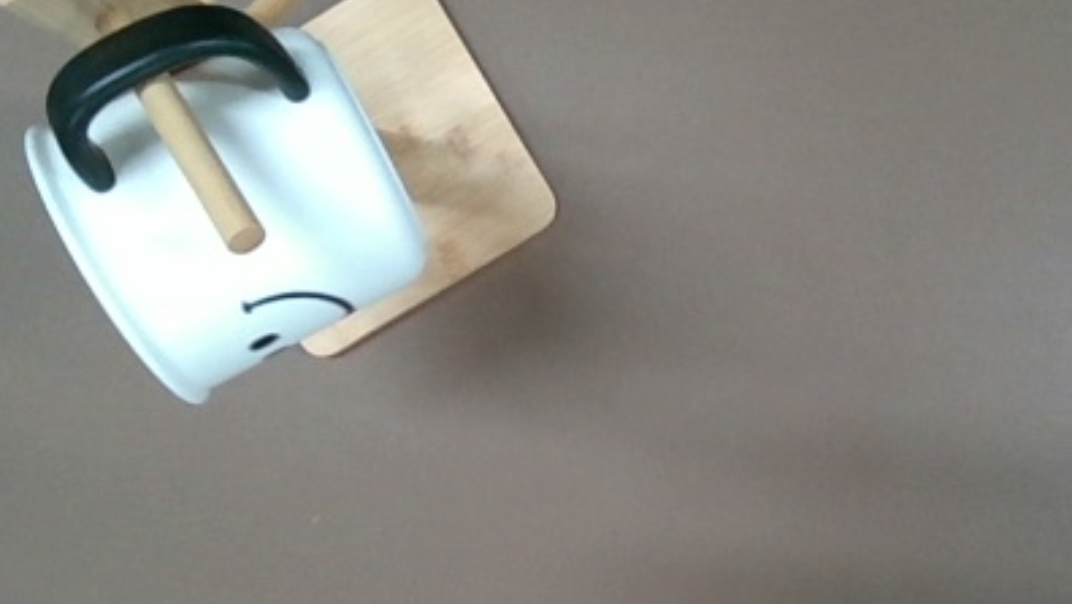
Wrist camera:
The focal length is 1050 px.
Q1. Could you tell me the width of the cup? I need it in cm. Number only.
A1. 9.0

